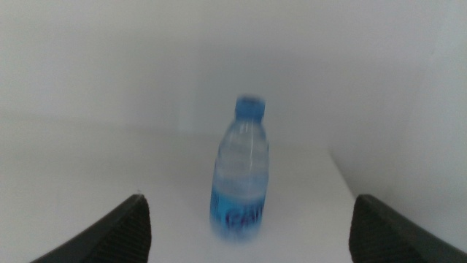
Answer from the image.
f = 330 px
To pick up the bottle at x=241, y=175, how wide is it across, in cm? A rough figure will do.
6cm
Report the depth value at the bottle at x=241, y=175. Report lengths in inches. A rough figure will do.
14in
